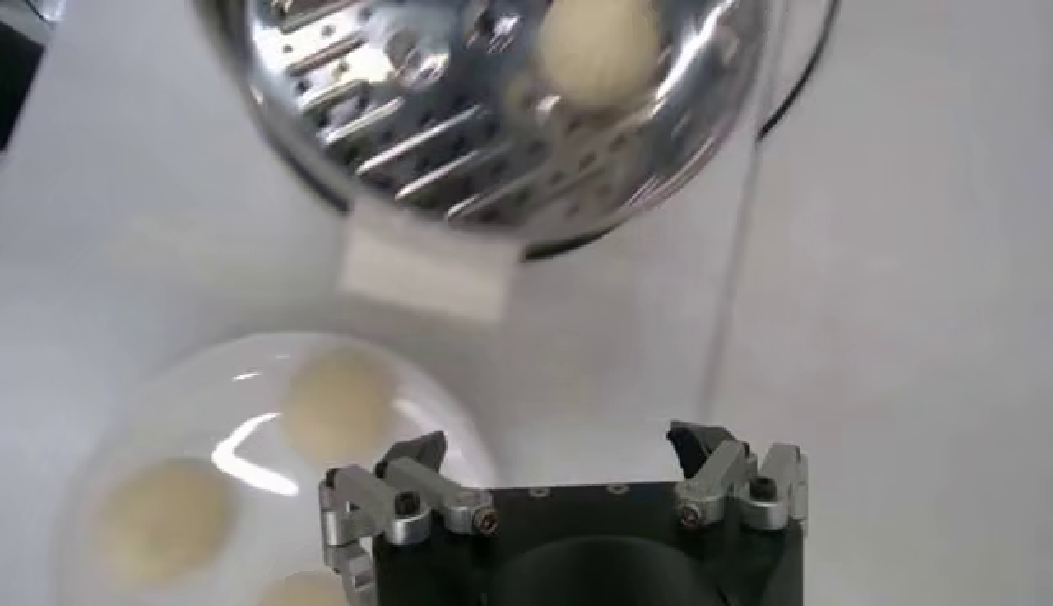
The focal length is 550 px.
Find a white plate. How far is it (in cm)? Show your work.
Location: (203, 414)
Edge pixels: (189, 361), (295, 572)
Span in pixels = sqrt((295 - 189)**2 + (572 - 361)**2) = 236 px
Actual span ~ 17.1 cm
Depth = focal length * actual span / span in pixels = 550 * 17.1 / 236 = 39.9 cm
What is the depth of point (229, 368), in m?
0.397
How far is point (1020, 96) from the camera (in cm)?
54.6
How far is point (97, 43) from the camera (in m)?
0.400
